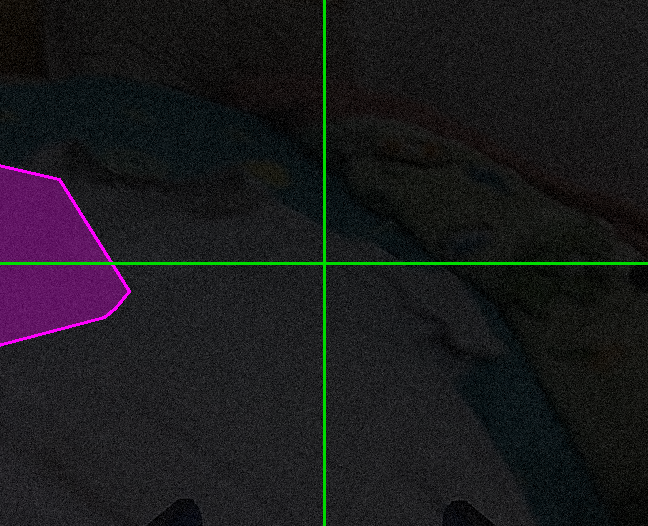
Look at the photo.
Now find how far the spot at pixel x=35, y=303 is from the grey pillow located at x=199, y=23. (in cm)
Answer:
81.8cm
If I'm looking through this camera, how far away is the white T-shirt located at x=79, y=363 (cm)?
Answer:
28.1cm
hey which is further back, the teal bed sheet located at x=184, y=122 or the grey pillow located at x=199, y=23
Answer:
the grey pillow
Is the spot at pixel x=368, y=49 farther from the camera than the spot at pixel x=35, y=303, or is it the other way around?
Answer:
the spot at pixel x=368, y=49
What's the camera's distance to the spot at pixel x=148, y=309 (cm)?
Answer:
34.2cm
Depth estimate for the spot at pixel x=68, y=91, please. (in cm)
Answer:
78.7cm
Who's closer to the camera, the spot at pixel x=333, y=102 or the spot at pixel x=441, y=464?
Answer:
the spot at pixel x=441, y=464
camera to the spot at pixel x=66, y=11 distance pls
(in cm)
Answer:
85.8cm
